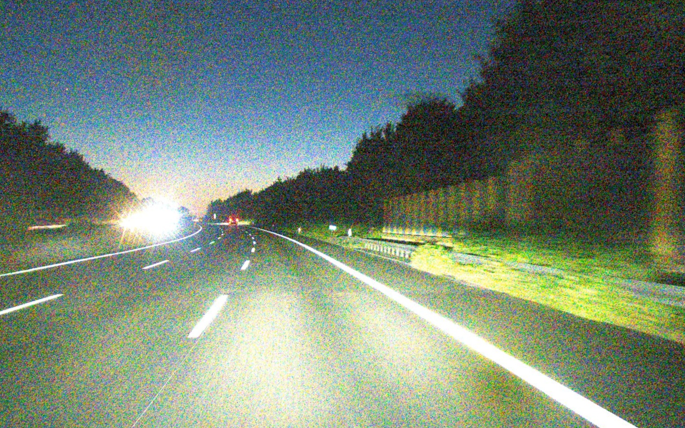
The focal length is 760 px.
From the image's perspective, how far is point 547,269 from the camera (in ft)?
56.9

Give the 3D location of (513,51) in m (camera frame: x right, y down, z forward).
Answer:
(6.57, -5.97, 29.51)

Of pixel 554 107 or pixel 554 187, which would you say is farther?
pixel 554 107

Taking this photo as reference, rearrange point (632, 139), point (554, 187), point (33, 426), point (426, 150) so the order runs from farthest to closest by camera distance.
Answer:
point (426, 150)
point (554, 187)
point (632, 139)
point (33, 426)

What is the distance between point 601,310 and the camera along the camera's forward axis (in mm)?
13136

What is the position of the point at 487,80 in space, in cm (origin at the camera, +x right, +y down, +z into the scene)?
(605, -533, 3203)

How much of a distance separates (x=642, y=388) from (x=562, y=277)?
29.6 feet

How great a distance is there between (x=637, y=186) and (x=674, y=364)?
7787 millimetres

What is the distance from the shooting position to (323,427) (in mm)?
5849

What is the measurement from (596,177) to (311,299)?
23.9ft

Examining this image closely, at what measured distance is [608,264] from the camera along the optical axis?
1403 centimetres

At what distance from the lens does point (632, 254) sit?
14970 millimetres

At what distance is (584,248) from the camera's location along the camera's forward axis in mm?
16575

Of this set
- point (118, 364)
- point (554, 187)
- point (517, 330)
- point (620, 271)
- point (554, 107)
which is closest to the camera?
point (118, 364)

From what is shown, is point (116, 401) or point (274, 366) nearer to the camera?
point (116, 401)

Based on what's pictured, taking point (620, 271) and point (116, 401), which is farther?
point (620, 271)

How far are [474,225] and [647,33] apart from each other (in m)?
9.27

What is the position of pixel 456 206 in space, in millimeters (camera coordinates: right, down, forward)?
(4928, -330, 33044)

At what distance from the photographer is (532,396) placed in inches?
278

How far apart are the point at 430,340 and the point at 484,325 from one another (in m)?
2.07

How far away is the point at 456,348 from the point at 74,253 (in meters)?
32.4

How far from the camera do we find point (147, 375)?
7820 millimetres

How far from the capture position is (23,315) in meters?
12.9
